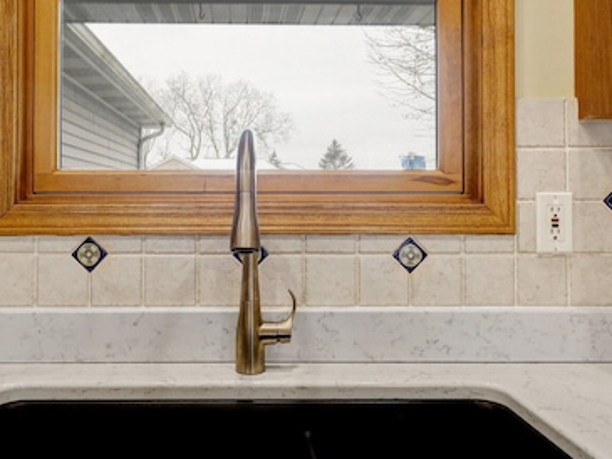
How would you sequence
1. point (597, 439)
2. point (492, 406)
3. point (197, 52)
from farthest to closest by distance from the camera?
1. point (197, 52)
2. point (492, 406)
3. point (597, 439)

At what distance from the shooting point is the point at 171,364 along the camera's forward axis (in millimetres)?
1199

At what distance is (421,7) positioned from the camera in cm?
136

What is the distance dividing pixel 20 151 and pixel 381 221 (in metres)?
0.73

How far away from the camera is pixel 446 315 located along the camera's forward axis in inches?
49.2

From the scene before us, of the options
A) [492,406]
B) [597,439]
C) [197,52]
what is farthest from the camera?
[197,52]

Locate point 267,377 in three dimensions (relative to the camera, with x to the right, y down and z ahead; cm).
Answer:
(-7, 25, 112)

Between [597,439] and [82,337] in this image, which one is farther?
[82,337]

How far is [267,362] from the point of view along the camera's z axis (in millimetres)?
1211

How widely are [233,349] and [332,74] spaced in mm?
628

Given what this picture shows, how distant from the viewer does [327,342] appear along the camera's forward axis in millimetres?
1231

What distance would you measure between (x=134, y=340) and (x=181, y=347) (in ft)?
0.29

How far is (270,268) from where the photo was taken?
48.8 inches

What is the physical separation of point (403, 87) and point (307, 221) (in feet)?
1.28

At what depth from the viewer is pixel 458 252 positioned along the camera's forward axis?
1.27 metres

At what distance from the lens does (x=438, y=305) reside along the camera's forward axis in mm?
1263

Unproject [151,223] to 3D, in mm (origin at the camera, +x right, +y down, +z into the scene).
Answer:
(-298, -11, 1214)

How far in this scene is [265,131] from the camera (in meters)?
1.39

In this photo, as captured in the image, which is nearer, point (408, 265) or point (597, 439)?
point (597, 439)

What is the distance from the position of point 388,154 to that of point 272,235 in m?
0.33

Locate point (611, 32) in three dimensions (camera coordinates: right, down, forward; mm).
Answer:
(537, -350, 1156)

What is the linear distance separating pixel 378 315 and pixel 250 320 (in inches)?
10.2

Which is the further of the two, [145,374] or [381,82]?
[381,82]
